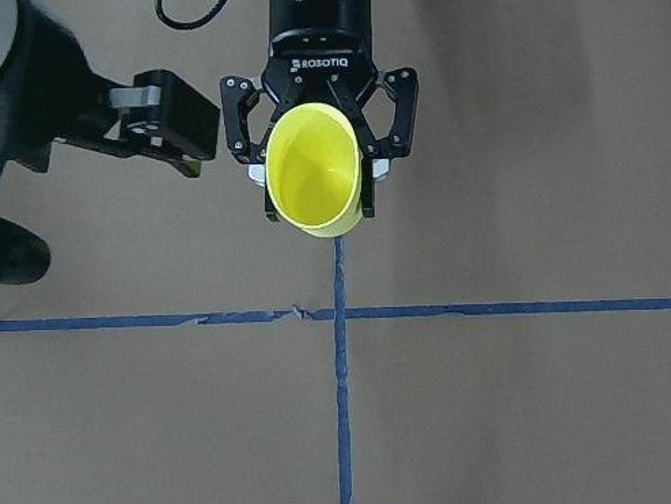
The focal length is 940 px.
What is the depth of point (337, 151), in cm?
62.8
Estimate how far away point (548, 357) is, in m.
0.83
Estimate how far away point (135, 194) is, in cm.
87.5
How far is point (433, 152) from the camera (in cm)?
90.6
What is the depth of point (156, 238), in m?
0.85
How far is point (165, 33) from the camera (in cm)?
94.6
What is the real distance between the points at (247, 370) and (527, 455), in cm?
24.9
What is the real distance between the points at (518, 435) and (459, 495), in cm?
7.0
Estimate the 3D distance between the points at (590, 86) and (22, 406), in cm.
60.4
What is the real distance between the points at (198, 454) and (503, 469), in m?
0.25
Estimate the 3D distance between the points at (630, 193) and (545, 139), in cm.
9.7
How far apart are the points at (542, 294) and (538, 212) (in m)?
0.08
